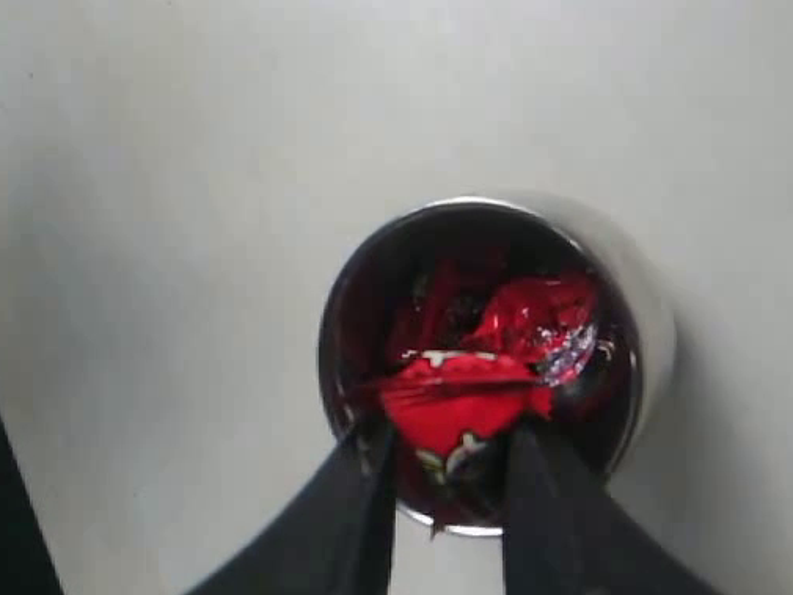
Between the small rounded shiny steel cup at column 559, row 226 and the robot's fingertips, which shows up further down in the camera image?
the robot's fingertips

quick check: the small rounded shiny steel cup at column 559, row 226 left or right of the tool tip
right

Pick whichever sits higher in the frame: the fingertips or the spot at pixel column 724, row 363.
the spot at pixel column 724, row 363

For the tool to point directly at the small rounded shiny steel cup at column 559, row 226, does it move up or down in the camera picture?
up

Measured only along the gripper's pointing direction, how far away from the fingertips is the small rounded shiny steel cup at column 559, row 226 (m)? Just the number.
0.035

